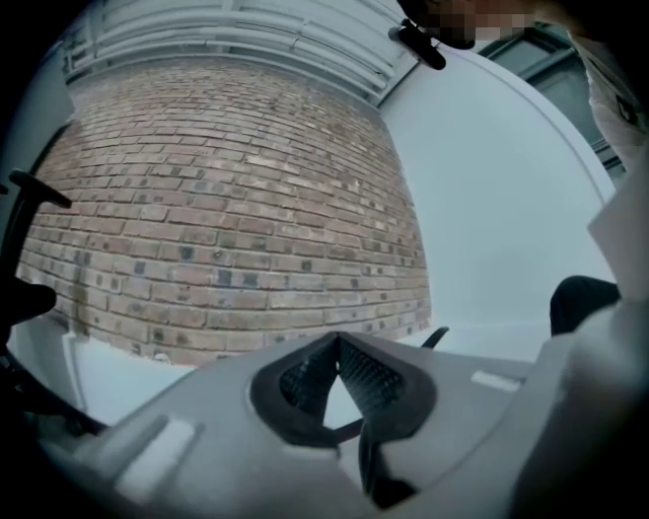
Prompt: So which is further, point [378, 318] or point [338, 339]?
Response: point [378, 318]

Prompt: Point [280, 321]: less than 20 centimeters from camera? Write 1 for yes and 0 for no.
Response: 0

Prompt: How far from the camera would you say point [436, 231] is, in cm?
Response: 83.0 centimeters

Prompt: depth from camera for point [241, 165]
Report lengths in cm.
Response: 47.7 centimeters

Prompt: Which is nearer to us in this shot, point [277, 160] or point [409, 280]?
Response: point [277, 160]

